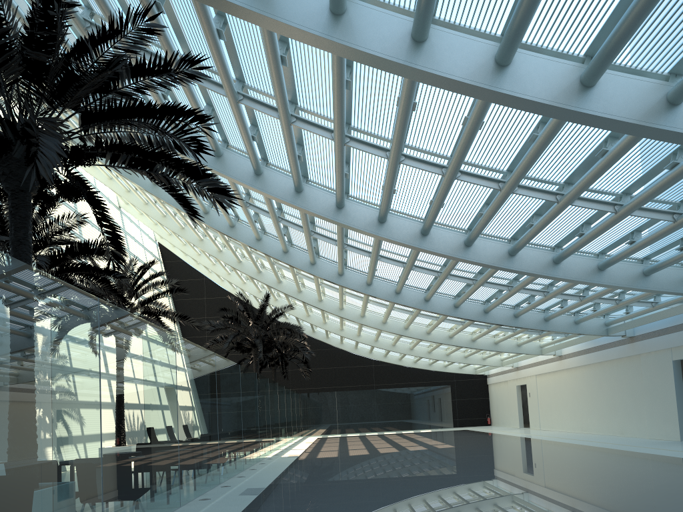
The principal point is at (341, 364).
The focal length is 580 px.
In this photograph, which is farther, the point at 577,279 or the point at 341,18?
the point at 577,279

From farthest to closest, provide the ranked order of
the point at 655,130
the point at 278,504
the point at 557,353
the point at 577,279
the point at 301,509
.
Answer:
the point at 557,353 > the point at 577,279 > the point at 278,504 > the point at 301,509 > the point at 655,130

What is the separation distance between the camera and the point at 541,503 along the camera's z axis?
767 centimetres

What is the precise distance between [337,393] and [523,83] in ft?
97.8

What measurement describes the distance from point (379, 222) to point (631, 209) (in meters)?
5.07

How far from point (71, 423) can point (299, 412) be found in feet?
93.4

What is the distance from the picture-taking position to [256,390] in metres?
17.3

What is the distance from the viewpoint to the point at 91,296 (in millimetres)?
6006

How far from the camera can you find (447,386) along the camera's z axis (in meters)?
35.7

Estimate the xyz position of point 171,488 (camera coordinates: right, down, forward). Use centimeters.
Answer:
(-245, 179, 840)

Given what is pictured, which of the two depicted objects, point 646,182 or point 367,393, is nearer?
point 646,182

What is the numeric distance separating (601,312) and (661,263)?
16.4 ft

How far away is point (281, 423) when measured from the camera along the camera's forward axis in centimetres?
2366

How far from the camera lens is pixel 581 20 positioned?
594cm

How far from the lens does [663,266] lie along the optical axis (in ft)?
38.1

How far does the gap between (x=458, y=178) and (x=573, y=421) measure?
16888 mm

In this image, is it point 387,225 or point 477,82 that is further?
point 387,225

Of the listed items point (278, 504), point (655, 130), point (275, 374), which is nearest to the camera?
point (655, 130)

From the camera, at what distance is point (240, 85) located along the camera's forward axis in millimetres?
9629

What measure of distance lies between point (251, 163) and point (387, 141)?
3.56 metres

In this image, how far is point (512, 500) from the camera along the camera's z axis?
318 inches

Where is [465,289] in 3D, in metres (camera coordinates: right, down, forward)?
(3.62, -2.18, 17.01)

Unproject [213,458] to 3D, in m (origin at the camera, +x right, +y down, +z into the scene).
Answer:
(-2.46, 1.80, 11.13)
